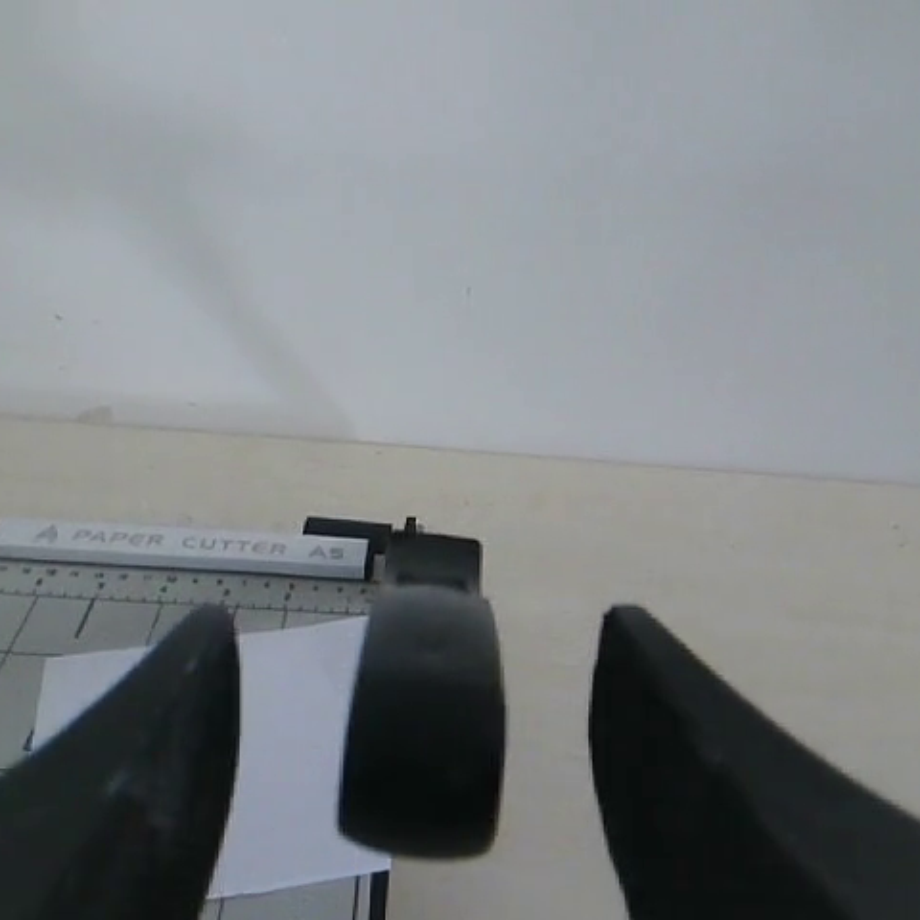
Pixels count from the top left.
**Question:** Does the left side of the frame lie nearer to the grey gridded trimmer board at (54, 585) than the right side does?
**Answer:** yes

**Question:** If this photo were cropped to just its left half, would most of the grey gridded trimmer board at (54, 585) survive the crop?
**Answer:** yes

